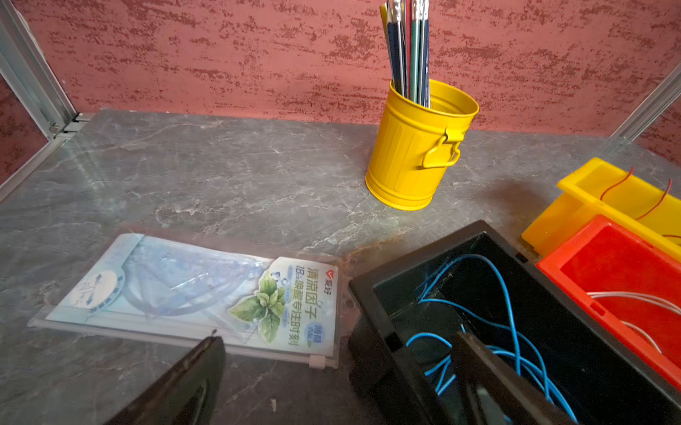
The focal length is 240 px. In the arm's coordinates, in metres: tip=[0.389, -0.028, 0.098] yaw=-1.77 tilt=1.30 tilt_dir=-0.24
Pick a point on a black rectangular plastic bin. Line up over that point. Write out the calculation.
Black rectangular plastic bin: at (613, 390)
Going straight down, the gripper lands at: (318, 400)
Error right in the picture ≈ 0.152 m
Error up in the picture ≈ -0.003 m
Picture right, in the arm's axes = (cos(yaw), sin(yaw)) = (cos(-1.77), sin(-1.77)) = (-0.198, -0.980)
Picture up, in the arm's axes = (-sin(yaw), cos(yaw)) = (0.980, -0.198)
Move = error right × picture right + error up × picture up = 0.152 × (-0.198, -0.980) + (-0.003) × (0.980, -0.198) = (-0.033, -0.148) m
Goal = tip + move = (0.389, -0.028) + (-0.033, -0.148) = (0.356, -0.176) m
Length of the move = √((-0.033)² + (-0.148)²) = 0.152 m
Lined up before moving (within 0.02 m)? 0.152 ≥ 0.02, so no
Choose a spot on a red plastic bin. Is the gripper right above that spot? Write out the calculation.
Red plastic bin: at (606, 259)
Going straight down, the gripper lands at: (318, 400)
Error right in the picture ≈ 0.244 m
Error up in the picture ≈ 0.092 m
Picture right, in the arm's axes = (cos(yaw), sin(yaw)) = (cos(-1.77), sin(-1.77)) = (-0.198, -0.980)
Picture up, in the arm's axes = (-sin(yaw), cos(yaw)) = (0.980, -0.198)
Move = error right × picture right + error up × picture up = 0.244 × (-0.198, -0.980) + 0.092 × (0.980, -0.198) = (0.042, -0.257) m
Goal = tip + move = (0.389, -0.028) + (0.042, -0.257) = (0.431, -0.285) m
Length of the move = √(0.042² + (-0.257)²) = 0.260 m
Lined up (within 0.02 m)? 0.260 ≥ 0.02, so no
